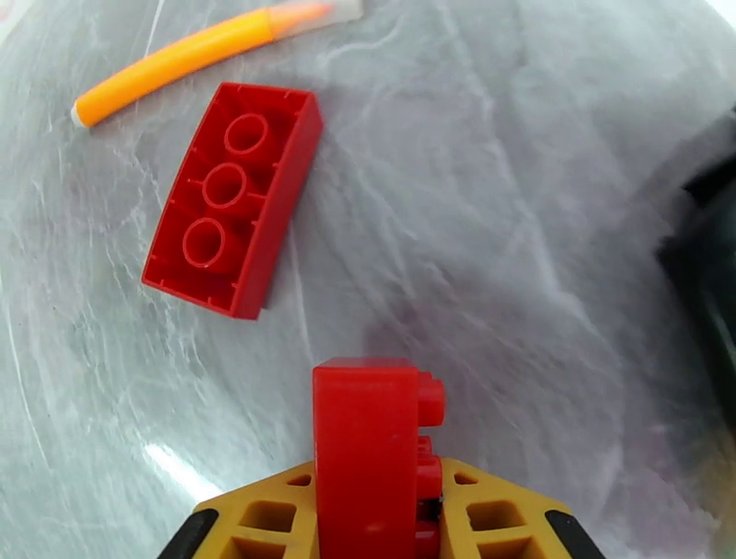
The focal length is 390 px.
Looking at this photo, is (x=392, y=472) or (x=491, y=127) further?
(x=491, y=127)

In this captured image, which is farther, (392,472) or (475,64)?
(475,64)

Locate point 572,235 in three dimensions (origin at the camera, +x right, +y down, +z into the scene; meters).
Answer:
(0.063, -0.015, 0.113)

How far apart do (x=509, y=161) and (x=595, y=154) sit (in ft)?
0.117

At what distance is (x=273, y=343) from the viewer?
0.367ft

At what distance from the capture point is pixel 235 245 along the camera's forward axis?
9.6cm

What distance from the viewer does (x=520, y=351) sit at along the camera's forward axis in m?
0.109

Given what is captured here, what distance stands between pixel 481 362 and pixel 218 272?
0.255 feet

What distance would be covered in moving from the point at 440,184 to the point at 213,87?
0.094 meters

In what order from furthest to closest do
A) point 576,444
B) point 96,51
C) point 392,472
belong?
1. point 96,51
2. point 576,444
3. point 392,472

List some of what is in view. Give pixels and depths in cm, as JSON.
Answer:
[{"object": "small red brick", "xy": [368, 442], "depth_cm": 6.5}]

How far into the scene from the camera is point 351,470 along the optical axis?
0.211ft

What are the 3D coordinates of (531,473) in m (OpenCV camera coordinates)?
(0.048, 0.060, 0.104)

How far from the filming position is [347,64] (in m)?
0.124

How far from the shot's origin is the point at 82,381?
0.112 meters

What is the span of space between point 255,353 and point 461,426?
0.213 ft

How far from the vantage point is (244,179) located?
0.096 m

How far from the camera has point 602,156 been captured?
11.6cm
